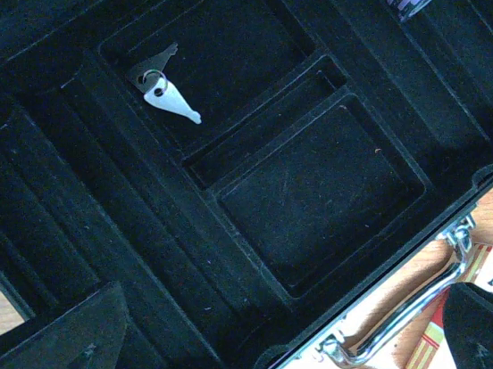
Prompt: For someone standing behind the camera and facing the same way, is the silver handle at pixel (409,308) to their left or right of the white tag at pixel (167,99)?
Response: right

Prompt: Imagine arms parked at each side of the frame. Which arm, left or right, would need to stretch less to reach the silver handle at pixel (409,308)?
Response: right

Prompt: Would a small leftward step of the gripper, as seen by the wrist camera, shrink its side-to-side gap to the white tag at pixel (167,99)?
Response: yes

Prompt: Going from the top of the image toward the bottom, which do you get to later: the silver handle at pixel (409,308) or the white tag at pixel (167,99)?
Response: the silver handle

